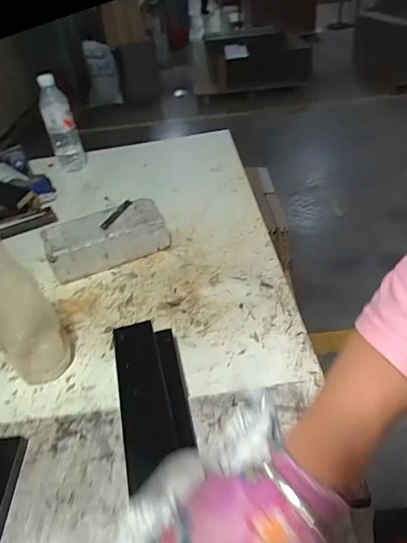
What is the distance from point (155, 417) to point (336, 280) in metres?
1.808

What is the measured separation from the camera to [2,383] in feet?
1.833

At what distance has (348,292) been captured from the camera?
2.078 meters

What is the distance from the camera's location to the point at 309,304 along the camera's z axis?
2.055 m

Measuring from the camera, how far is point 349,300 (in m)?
2.070

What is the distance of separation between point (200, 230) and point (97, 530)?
538 mm

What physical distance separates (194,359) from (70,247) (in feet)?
1.008

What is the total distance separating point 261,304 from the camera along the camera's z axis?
0.616m

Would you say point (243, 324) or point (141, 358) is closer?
point (141, 358)

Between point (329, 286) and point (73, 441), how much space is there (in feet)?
5.920

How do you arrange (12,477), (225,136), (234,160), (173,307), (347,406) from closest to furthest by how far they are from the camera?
(347,406), (12,477), (173,307), (234,160), (225,136)

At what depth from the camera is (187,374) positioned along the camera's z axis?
53.1 centimetres

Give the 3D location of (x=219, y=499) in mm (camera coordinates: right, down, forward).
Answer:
(11, 148, 265)

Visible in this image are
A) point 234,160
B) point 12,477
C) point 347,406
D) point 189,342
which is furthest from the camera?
point 234,160

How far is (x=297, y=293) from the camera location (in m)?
2.062

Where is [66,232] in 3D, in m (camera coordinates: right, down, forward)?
(-0.241, -0.069, 0.732)

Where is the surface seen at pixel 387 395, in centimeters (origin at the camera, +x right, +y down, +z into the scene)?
(12.5, 8.5, 27.9)

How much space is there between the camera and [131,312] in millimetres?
643

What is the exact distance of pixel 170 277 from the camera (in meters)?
0.706

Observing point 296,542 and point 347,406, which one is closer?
point 296,542

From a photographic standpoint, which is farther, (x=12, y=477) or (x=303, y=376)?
(x=303, y=376)

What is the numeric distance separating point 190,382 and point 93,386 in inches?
5.11

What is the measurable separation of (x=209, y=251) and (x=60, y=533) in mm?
486
